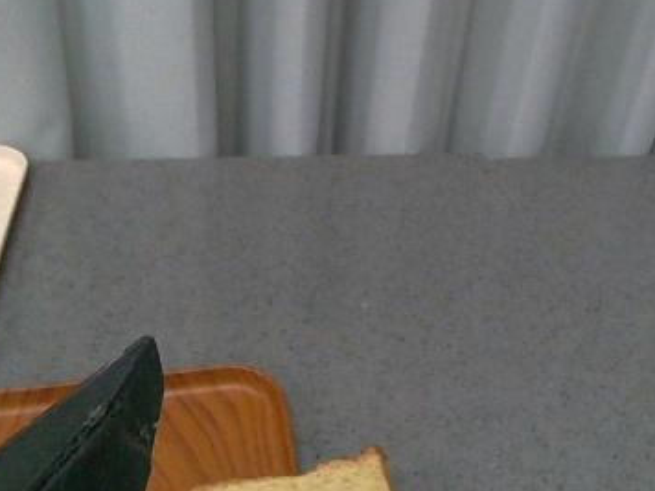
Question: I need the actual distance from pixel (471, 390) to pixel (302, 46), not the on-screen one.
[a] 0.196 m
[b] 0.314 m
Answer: b

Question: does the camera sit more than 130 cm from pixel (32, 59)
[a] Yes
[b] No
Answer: b

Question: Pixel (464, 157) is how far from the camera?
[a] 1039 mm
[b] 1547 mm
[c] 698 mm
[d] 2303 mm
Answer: c

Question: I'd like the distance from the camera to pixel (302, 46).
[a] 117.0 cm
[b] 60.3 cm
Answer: b

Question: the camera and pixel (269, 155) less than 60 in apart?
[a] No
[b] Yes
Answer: b

